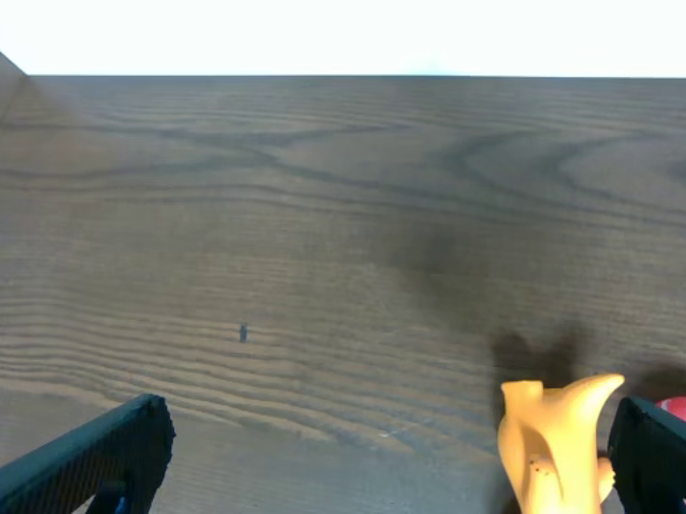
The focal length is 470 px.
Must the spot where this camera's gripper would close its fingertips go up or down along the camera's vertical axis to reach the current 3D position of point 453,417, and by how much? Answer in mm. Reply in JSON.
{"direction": "down", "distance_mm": 85}

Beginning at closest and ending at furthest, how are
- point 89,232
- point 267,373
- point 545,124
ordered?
1. point 267,373
2. point 545,124
3. point 89,232

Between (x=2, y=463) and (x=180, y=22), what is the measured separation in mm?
424

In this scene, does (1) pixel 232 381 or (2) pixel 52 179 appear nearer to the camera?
(1) pixel 232 381

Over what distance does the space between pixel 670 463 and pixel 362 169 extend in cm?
39.0

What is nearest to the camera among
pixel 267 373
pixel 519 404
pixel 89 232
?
pixel 519 404

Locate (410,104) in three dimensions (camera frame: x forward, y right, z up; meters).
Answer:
(0.454, 0.068, 0.150)

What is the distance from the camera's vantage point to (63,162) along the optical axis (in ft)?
1.726

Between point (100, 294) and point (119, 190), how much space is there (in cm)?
11.3

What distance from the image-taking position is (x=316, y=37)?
45.1 cm

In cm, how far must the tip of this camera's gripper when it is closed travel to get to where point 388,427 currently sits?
26.7

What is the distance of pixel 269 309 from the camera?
403mm

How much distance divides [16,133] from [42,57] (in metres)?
0.092

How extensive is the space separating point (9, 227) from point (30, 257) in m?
0.051

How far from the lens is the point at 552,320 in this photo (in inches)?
13.61

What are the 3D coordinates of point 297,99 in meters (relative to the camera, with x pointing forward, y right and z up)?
(0.489, -0.046, 0.164)

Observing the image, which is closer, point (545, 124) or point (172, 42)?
point (545, 124)

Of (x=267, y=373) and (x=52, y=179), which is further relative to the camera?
(x=52, y=179)

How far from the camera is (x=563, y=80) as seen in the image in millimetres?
426

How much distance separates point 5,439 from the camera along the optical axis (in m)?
0.411

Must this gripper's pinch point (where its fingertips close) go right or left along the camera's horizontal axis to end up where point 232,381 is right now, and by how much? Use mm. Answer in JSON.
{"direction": "left", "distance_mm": 96}

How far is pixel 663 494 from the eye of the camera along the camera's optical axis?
68 millimetres

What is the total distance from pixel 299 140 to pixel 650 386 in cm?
36.9

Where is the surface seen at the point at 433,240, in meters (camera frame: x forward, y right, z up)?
(0.393, 0.078, 0.014)

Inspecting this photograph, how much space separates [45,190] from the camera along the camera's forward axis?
0.515 meters

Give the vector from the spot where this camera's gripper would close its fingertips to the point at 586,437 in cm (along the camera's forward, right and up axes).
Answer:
(16.6, 13.7, -7.3)

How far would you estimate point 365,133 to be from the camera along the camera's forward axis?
453mm
